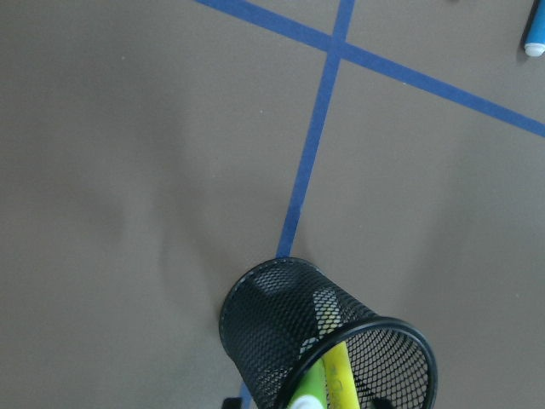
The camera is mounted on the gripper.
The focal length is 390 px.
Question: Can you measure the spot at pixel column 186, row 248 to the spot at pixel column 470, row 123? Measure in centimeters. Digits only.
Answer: 22.8

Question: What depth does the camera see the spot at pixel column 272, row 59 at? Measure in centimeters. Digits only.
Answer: 23.0

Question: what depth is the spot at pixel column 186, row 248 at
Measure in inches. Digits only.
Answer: 9.2

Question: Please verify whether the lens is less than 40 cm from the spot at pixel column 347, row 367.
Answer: yes

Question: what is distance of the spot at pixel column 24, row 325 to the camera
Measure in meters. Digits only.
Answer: 0.208

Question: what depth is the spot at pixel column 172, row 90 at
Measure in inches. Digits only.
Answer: 8.4

